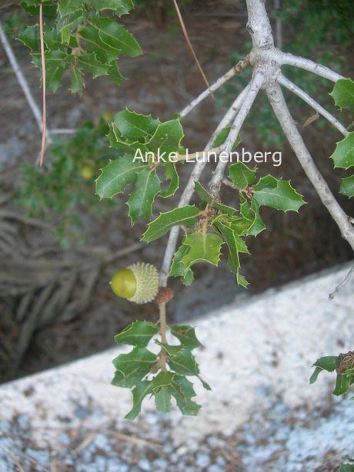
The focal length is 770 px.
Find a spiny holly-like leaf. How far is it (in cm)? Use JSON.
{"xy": [170, 221], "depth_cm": 33.8}
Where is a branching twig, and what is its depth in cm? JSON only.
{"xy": [235, 129], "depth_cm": 34.7}
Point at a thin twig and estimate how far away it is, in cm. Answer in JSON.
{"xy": [191, 187], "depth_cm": 36.1}
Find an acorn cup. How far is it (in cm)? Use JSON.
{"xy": [136, 283], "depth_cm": 39.1}
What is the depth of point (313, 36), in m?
0.50
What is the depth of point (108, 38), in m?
0.38
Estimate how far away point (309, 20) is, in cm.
49.7
